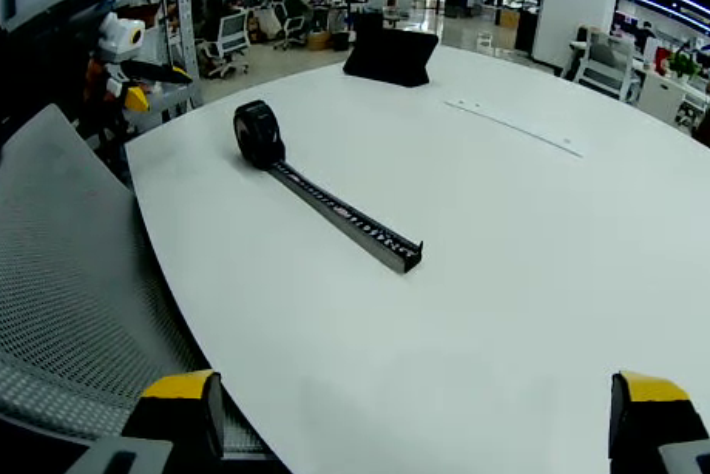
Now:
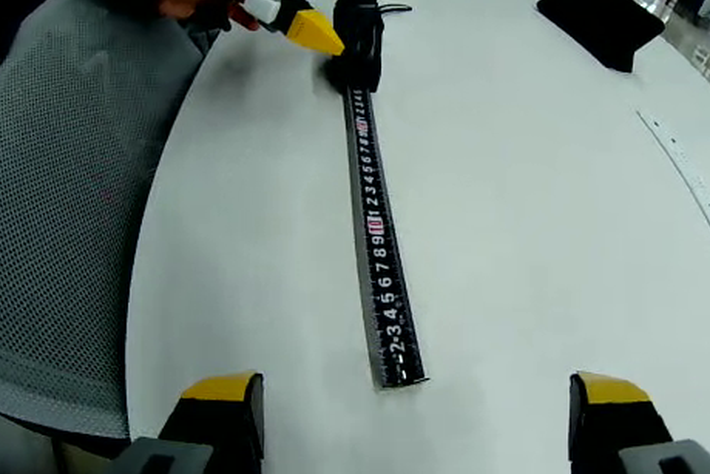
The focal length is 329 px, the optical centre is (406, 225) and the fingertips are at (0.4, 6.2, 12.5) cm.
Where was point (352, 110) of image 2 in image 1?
[282, 175]
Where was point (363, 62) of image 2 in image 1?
[271, 143]
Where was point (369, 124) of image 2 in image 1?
[301, 178]
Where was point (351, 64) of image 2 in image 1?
[265, 149]
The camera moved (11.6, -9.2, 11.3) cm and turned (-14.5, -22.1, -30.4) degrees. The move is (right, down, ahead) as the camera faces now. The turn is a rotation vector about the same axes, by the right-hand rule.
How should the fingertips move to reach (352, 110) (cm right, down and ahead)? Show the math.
In image 1: (282, 175)
Lens distortion: small
Without the rotation = (282, 175) rotated by (14.5, 22.1, 30.4) degrees = (470, 66)
Shift in x = 470 − 352 = 118 px
Pixels from centre = 470 − 406 = 64 px
Depth = (focal length × move right − pixels from centre × move ahead) / shift = (329 × 11.6 − 64 × 11.3) / 118 = (3816.4 − 723.2) / 118 = 3093.2 / 118 = 26.2 cm
Right of the camera ≈ -4.5 cm
Down from the camera ≈ -9.7 cm
Offset = (right, down, depth) − fingertips = (-4.5, -9.7, 26.2) − (0.4, 6.2, 12.5) = (-4.9, -15.9, 13.7) cm
Between the fingers? no
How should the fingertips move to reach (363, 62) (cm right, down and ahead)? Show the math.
In image 1: (271, 143)
Lens distortion: large, but it has little effect on this depth
Without the rotation = (271, 143) rotated by (14.5, 22.1, 30.4) degrees = (478, 27)
Shift in x = 478 − 363 = 115 px
Pixels from centre = 478 − 406 = 72 px
Depth = (focal length × move right − pixels from centre × move ahead) / shift = (329 × 11.6 − 72 × 11.3) / 115 = (3816.4 − 813.6) / 115 = 3002.8 / 115 = 26.1 cm
Right of the camera ≈ -3.8 cm
Down from the camera ≈ -14.2 cm
Offset = (right, down, depth) − fingertips = (-3.8, -14.2, 26.1) − (0.4, 6.2, 12.5) = (-4.2, -20.4, 13.6) cm
Between the fingers? no
